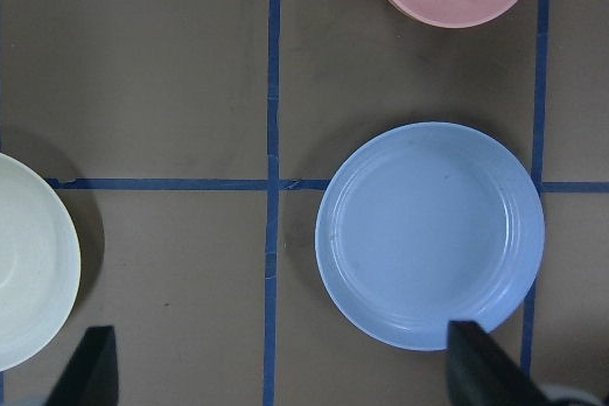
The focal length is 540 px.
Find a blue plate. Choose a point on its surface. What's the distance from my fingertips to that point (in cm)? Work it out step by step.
Where the fingertips would meet: pixel (278, 336), depth ≈ 16.0 cm
Blue plate: pixel (429, 233), depth ≈ 48.4 cm
Forward = object depth - fingertip depth = 48.4 - 16.0 = 32.4 cm
Right of the fingertips ≈ 16.0 cm
Down from the fingertips ≈ 2.4 cm
Total distance = √(forward² + right² + down²) = √(32.4² + 16.0² + 2.4²) = 36.2 cm
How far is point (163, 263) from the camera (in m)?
0.483
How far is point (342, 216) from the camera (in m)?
0.479
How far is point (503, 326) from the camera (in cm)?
49.4
